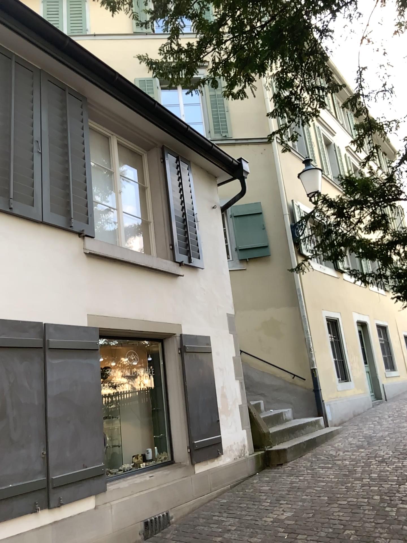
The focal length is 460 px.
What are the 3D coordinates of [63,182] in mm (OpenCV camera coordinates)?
(-1373, -854, 4441)

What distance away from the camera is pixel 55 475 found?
3555mm

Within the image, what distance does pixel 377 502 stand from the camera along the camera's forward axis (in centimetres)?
441

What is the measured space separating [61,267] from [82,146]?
1.41 metres

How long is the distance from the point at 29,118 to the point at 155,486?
3.73 metres

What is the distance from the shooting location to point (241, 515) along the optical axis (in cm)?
448

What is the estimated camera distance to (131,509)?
4.17 m

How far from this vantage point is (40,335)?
3744 millimetres

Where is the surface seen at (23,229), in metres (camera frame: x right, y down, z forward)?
(-1.56, -0.35, 3.93)

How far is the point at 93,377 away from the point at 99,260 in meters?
1.18

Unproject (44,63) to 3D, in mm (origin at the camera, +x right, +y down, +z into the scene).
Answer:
(-1560, -2014, 4445)

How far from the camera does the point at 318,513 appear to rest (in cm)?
430

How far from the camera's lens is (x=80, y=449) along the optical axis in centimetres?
382

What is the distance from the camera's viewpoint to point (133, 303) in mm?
4953

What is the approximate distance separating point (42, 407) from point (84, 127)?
9.57 ft

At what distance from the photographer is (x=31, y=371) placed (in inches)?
142
